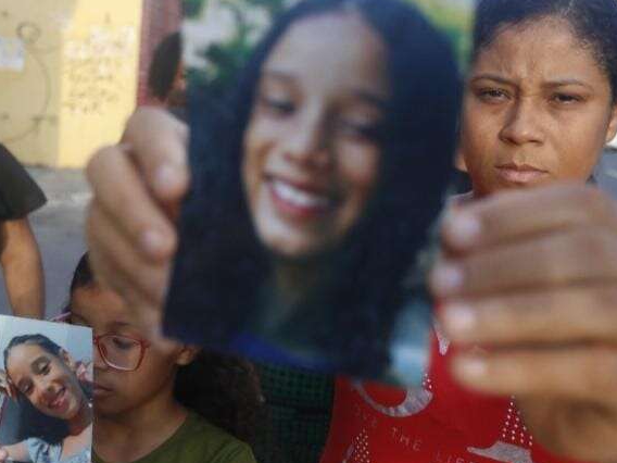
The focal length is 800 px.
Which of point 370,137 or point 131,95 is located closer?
point 370,137

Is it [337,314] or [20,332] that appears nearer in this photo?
[337,314]

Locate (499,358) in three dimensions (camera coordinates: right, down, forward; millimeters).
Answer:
(130, 87, 565)

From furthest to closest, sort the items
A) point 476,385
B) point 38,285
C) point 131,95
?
point 131,95, point 38,285, point 476,385

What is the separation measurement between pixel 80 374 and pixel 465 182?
63 centimetres

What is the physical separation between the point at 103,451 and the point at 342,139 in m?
0.95

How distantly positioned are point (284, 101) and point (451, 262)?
18 cm

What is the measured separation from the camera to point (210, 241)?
0.63m

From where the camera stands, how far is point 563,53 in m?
0.84

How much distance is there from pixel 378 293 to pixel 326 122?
14 centimetres

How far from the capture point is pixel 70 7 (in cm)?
746

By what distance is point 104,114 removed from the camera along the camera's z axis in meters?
6.86

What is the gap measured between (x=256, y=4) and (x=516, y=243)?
0.87ft

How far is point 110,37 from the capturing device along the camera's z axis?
22.8 ft

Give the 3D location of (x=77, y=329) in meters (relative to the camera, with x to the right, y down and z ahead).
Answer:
(-0.31, 0.13, 1.06)

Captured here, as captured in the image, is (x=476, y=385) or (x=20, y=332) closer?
(x=476, y=385)

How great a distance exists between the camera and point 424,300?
24.5 inches

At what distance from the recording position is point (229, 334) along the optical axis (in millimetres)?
645

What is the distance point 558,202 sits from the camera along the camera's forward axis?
56cm

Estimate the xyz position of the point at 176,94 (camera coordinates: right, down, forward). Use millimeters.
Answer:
(-111, -116, 669)

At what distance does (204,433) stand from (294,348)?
0.84m

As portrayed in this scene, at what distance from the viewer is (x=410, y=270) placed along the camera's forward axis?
2.04 ft

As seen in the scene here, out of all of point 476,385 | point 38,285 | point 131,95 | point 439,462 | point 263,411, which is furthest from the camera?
point 131,95
